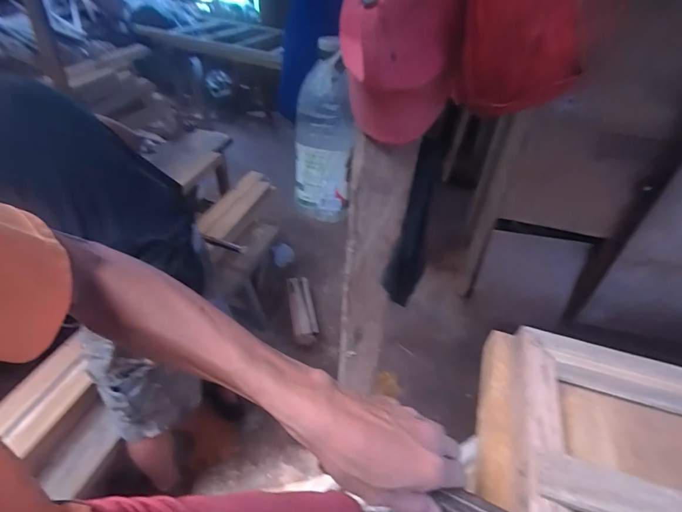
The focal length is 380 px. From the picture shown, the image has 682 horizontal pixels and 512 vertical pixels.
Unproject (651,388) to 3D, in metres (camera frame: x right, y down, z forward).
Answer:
(0.383, 0.163, 0.471)

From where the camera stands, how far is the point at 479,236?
6.793 ft

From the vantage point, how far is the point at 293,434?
0.276m

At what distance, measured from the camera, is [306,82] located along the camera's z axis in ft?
1.757

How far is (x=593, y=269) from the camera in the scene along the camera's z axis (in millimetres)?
1759

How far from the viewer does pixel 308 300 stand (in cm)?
187.3

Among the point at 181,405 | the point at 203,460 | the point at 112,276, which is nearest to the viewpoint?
the point at 112,276

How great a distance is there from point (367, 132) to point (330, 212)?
165mm

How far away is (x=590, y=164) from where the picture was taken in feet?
5.112

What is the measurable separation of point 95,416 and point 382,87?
3.816 ft

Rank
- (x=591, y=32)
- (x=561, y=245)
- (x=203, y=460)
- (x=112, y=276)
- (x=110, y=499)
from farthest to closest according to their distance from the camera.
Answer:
(x=561, y=245)
(x=203, y=460)
(x=591, y=32)
(x=110, y=499)
(x=112, y=276)

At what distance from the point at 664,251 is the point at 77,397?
219.4cm

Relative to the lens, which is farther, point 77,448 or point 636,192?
point 636,192

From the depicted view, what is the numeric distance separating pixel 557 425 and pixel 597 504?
79mm

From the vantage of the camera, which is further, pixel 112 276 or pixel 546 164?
pixel 546 164

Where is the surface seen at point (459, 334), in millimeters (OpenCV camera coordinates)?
(554, 367, 1788)

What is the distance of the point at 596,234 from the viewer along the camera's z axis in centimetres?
170.6

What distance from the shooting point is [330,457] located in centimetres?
27.1

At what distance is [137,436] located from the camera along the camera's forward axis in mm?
1020

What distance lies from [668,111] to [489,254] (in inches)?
31.97

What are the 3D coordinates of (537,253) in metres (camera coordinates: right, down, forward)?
(0.868, -0.012, 1.682)

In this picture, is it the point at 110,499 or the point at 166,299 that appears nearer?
the point at 166,299

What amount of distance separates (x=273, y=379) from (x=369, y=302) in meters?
0.461
